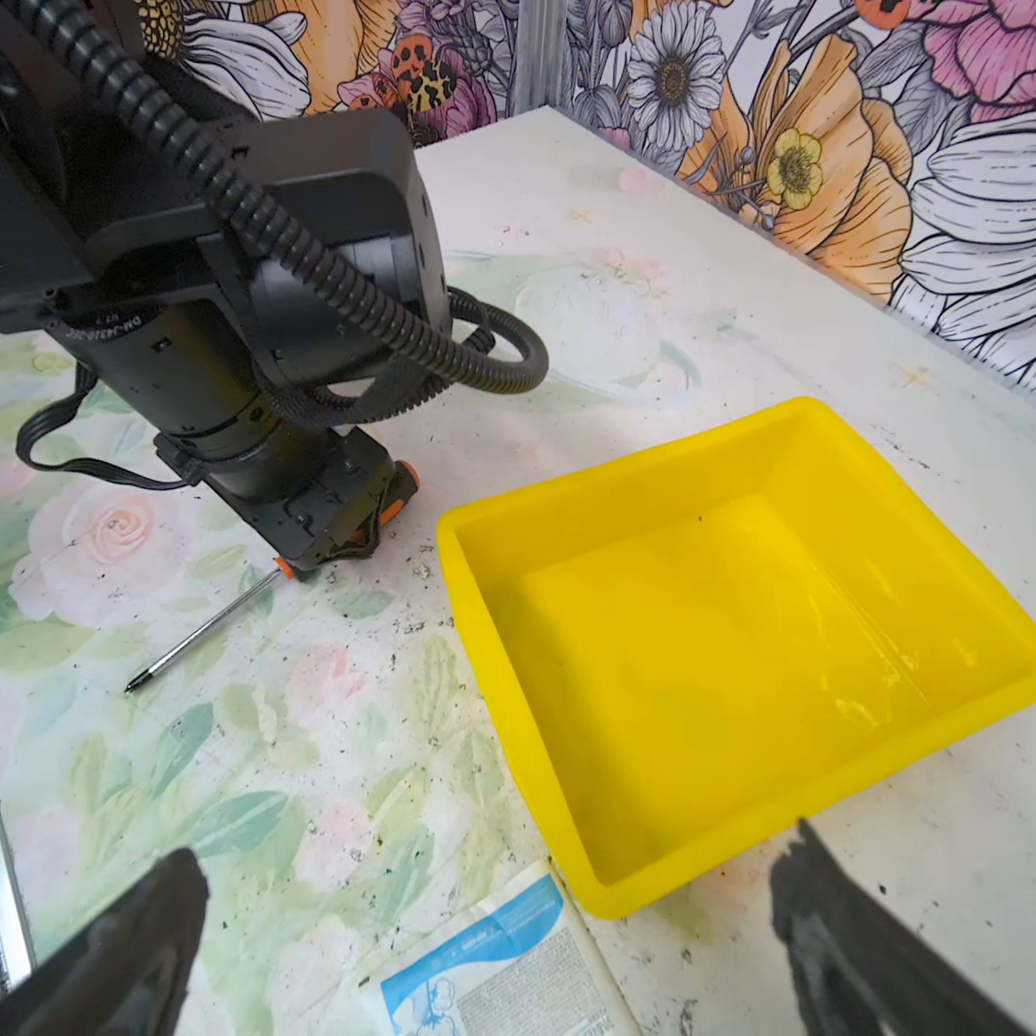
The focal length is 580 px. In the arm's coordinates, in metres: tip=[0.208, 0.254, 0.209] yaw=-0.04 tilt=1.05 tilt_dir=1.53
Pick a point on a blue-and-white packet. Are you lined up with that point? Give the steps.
Blue-and-white packet: pixel (486, 973)
Where the gripper would land if lowered straight down: (481, 928)
Error right in the image ≈ 0.003 m
Error up in the image ≈ -0.016 m
Image right, in the arm's axes = (cos(yaw), sin(yaw)) = (cos(-0.04), sin(-0.04)) = (0.999, -0.040)
Image up, in the arm's axes = (-sin(yaw), cos(yaw)) = (0.040, 0.999)
Move = error right × image right + error up × image up = 0.003 × (0.999, -0.040) + (-0.016) × (0.040, 0.999) = (0.002, -0.016) m
New position = tip + move = (0.208, 0.254) + (0.002, -0.016) = (0.210, 0.238) m
Distance to move = √(0.002² + (-0.016)²) = 0.016 m
Lined up (within 0.02 m)? 0.016 < 0.02, so yes
